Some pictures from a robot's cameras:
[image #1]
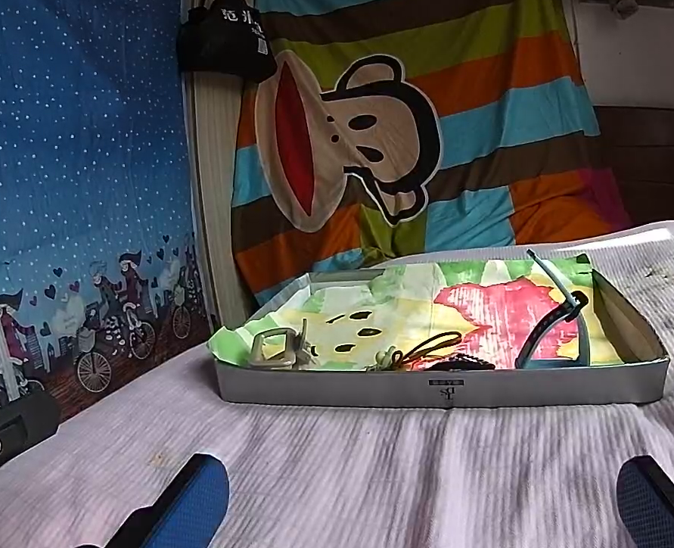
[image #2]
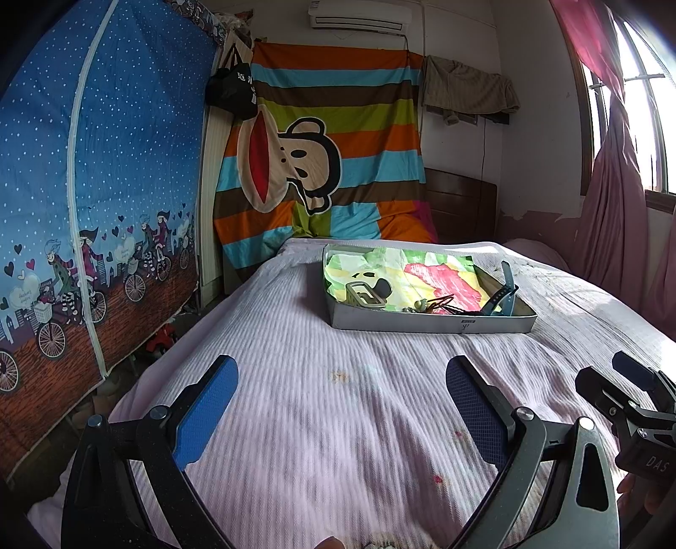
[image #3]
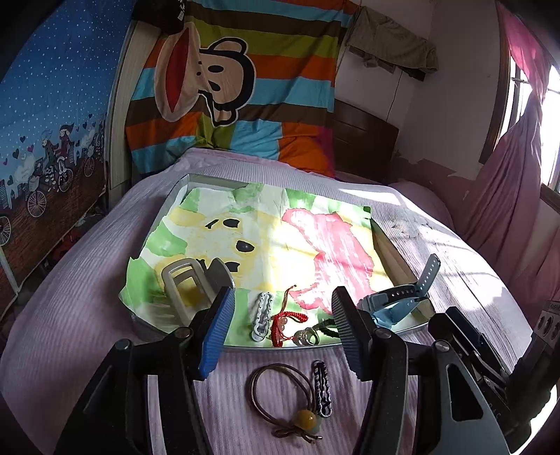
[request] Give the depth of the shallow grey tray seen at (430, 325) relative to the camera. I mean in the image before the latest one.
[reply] 12.4 inches or so.
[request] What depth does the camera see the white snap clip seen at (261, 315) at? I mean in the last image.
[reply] Depth: 7.6 inches.
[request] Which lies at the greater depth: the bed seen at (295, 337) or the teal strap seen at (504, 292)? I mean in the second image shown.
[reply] The teal strap, I'd say.
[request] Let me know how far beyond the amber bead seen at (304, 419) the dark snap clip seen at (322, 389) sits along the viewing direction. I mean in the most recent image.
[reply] Roughly 1.4 inches.
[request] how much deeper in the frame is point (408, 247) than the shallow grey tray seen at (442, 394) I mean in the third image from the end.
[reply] Close to 44.9 inches.
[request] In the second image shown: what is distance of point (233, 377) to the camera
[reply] Maybe 4.0 inches.
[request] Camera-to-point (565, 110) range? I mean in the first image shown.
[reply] Somewhere near 56.6 inches.
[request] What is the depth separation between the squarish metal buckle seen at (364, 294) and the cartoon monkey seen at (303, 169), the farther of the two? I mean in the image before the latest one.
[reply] Just about 44.4 inches.
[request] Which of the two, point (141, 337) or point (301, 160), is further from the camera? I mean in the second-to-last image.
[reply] Point (301, 160) is further away.
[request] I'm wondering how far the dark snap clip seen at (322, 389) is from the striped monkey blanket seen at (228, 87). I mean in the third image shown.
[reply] About 57.1 inches, straight-line.
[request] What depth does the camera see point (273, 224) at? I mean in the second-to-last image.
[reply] It's roughly 51.7 inches from the lens.
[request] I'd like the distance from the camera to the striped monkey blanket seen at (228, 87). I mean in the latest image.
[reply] Roughly 42.3 inches from the viewpoint.
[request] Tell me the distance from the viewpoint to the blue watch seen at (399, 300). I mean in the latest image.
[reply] It's about 7.7 inches away.
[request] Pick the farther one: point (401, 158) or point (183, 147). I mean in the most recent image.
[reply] My answer is point (401, 158).
